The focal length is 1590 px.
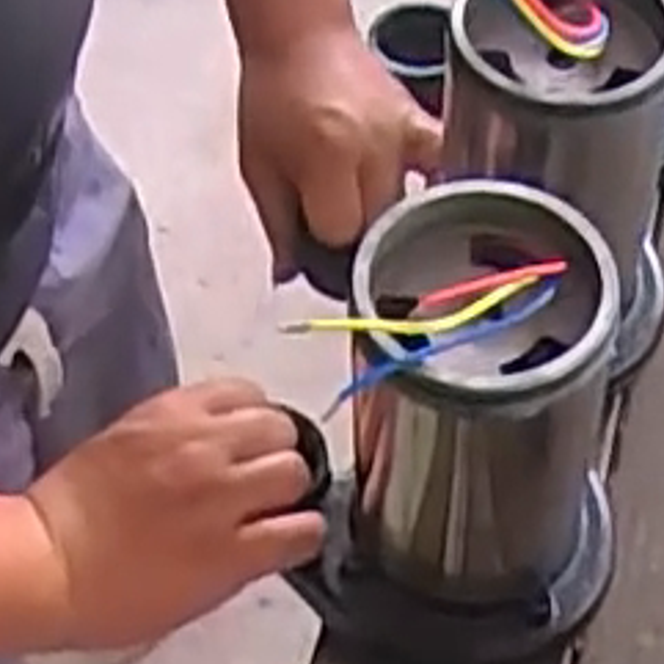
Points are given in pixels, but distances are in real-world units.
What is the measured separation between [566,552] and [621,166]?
0.15 m

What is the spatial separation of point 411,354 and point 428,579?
6.23 inches

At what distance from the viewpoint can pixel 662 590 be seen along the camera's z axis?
2.188 feet

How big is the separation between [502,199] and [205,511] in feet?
0.55

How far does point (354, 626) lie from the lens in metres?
0.65

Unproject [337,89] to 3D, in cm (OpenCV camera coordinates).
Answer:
(0.3, -11.0, 71.6)

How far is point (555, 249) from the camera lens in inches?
21.74

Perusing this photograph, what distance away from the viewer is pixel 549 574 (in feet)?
2.06

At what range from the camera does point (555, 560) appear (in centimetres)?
63.4

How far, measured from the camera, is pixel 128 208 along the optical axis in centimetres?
106.6

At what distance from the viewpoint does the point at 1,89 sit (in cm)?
60.5

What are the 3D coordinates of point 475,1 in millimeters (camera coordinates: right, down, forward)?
(58, -133, 634)

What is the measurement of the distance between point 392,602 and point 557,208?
0.18 meters

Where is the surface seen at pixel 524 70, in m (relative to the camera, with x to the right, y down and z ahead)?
(0.075, -0.102, 0.611)

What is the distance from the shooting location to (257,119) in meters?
0.74

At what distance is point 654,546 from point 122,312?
19.21 inches

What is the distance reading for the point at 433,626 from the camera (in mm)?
632
